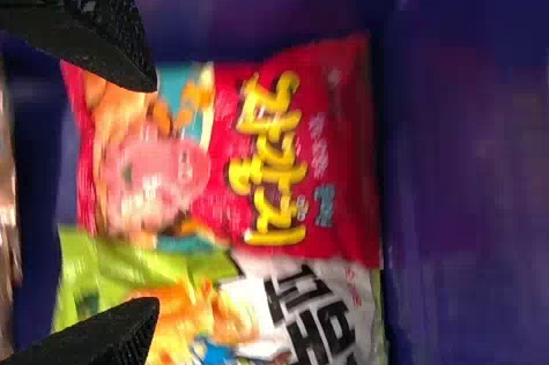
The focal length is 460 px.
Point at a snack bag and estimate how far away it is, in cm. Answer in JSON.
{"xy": [250, 157], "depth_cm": 32.7}
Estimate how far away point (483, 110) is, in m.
0.214
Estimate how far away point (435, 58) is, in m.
0.263
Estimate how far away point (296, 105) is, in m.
0.331
